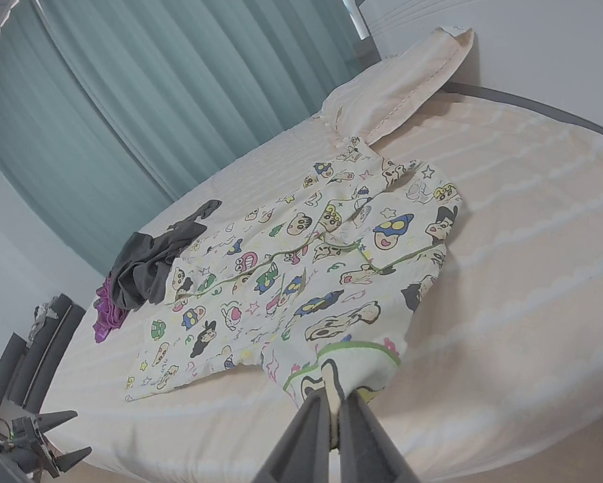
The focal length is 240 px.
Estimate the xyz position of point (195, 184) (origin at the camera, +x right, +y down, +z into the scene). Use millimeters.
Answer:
(-810, -439, 1786)

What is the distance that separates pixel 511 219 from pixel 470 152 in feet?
0.629

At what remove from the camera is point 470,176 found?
1.039 feet

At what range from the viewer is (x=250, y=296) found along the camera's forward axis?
0.374 meters

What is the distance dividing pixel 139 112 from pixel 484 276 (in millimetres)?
2066

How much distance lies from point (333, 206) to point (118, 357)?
0.627 metres

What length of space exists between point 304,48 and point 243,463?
1845 mm

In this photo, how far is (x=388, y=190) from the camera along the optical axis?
378mm

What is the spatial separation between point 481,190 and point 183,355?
0.522 metres

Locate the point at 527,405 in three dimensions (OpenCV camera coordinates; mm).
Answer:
(169, 121, 111)

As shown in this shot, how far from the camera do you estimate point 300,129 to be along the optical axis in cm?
109.5

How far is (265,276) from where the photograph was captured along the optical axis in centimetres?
37.8

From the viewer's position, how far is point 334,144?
67.8cm

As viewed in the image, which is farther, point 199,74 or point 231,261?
point 199,74

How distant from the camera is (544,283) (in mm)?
161

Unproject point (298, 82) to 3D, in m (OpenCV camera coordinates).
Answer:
(-0.036, -1.035, 1.453)

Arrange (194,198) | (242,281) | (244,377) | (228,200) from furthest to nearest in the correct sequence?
(194,198)
(228,200)
(242,281)
(244,377)

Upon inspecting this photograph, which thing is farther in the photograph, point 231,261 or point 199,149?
point 199,149

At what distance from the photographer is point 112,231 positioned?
6.491 feet

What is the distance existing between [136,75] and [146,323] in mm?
1738

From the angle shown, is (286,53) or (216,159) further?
(216,159)

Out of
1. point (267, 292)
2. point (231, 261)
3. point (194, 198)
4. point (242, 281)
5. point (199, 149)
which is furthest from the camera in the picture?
point (199, 149)

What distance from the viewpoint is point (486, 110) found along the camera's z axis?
40.8 cm
